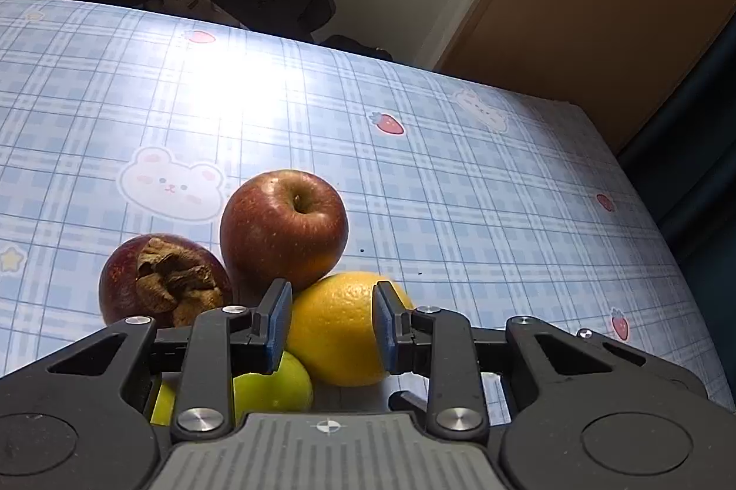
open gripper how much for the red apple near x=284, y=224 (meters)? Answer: Probably around 0.062 meters.
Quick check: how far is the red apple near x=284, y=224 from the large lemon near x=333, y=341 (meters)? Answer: Around 0.056 meters, point to point.
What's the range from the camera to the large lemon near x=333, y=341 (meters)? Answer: Roughly 0.180 meters from the viewpoint.
